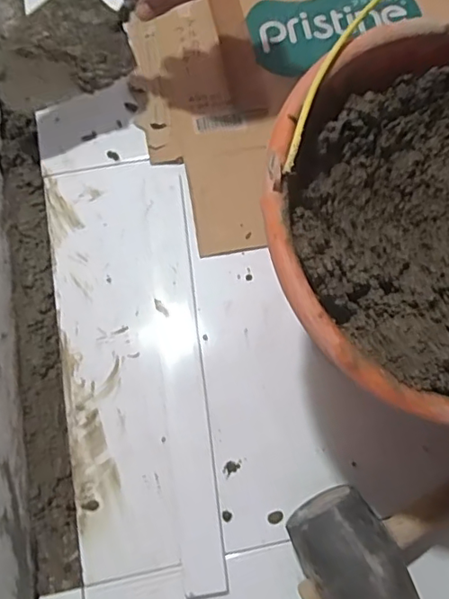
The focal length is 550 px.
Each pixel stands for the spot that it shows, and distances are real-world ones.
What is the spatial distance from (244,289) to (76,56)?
280mm

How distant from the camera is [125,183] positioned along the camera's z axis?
0.597 metres

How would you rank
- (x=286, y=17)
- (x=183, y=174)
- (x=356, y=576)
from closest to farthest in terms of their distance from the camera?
(x=356, y=576)
(x=183, y=174)
(x=286, y=17)

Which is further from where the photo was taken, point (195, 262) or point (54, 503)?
point (195, 262)

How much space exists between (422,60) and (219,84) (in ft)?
0.895

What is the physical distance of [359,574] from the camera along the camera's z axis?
1.261ft

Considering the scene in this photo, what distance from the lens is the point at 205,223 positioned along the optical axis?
57.4cm

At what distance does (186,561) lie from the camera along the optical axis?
0.459 m

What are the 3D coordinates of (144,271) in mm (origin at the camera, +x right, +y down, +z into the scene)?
(-79, -27, 561)

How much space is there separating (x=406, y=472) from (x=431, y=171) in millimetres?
289

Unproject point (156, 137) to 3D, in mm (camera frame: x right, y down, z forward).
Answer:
(-72, -173, 609)

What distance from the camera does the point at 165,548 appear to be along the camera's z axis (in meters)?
0.464

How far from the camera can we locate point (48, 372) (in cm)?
52.9

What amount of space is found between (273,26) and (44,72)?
0.269 m

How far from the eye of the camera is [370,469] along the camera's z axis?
534mm

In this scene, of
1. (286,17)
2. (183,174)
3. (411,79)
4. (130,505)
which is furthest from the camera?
(286,17)

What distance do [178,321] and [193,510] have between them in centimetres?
17.5

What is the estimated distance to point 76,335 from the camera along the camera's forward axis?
1.756 feet

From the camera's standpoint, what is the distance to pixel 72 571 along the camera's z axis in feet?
1.522

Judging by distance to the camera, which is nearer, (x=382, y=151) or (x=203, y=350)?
(x=382, y=151)

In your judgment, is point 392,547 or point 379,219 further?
point 379,219

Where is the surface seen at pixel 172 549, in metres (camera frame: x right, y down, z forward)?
(-0.044, 0.215, 0.464)

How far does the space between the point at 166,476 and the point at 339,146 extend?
313 millimetres
